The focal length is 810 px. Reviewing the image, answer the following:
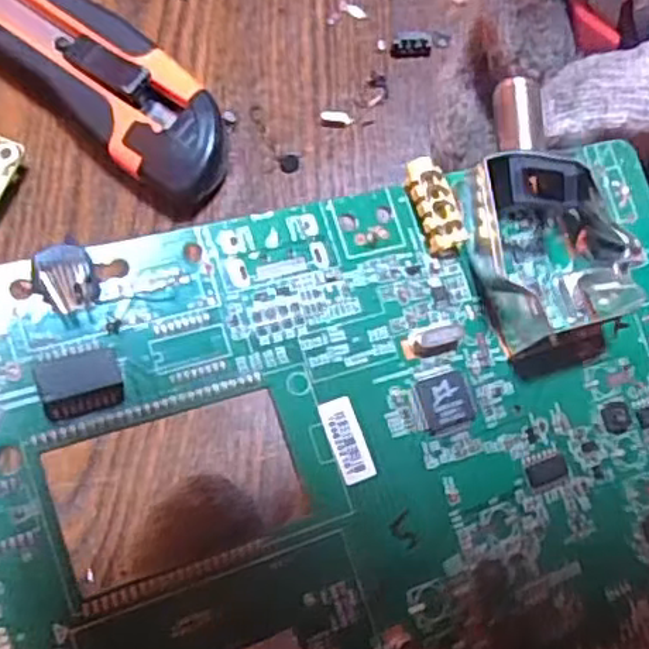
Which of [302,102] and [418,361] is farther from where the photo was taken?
[302,102]

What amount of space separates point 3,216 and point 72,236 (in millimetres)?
24

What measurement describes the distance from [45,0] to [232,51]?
0.214ft

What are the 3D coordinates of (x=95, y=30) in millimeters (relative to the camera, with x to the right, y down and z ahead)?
(-78, -100, 293)

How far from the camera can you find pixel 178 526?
0.134m

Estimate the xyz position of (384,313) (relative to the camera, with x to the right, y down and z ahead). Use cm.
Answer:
(1.1, -0.2, 15.3)

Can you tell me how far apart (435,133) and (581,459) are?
0.332 feet

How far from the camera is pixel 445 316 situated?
157 millimetres

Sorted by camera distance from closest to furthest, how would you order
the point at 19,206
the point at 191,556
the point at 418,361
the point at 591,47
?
the point at 191,556
the point at 418,361
the point at 591,47
the point at 19,206

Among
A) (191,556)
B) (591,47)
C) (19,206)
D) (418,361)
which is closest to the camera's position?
(191,556)

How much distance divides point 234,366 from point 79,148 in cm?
18.3

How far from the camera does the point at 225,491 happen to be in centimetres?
14.0

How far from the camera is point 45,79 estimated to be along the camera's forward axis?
290mm

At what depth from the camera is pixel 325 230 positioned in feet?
0.504

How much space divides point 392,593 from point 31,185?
21.4 centimetres

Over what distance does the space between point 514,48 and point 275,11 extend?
0.462 ft

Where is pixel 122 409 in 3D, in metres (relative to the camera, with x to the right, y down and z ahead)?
(-0.033, 0.014, 0.135)

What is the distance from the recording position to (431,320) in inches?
6.12

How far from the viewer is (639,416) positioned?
0.163m

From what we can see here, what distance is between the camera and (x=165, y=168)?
0.904 feet

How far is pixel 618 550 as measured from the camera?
154 mm

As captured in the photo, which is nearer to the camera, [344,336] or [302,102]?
[344,336]

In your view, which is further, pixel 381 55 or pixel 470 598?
pixel 381 55
